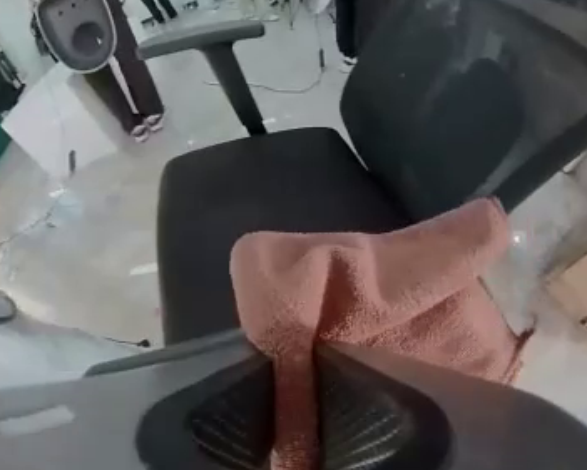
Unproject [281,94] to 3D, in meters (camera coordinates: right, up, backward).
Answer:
(-0.087, 0.947, -1.550)

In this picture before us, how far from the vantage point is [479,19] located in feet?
0.86

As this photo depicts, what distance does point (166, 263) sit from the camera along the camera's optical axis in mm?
426

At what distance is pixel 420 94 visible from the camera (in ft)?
1.26

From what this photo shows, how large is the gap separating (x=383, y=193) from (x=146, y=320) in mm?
1105

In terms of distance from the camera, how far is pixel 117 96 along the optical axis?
4.195 feet

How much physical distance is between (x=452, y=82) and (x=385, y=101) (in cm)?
13.9

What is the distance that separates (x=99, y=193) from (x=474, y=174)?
1.91 m

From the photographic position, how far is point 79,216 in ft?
4.51

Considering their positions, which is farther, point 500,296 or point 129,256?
point 129,256

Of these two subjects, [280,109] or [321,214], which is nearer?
[321,214]

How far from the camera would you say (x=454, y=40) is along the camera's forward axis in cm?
31.1

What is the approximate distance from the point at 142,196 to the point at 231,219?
116.6 centimetres

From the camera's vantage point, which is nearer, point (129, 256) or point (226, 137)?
point (129, 256)

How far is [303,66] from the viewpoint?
171.0cm

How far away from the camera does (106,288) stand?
44.48 inches

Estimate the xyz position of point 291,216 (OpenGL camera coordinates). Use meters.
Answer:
(-0.003, 0.034, -0.465)

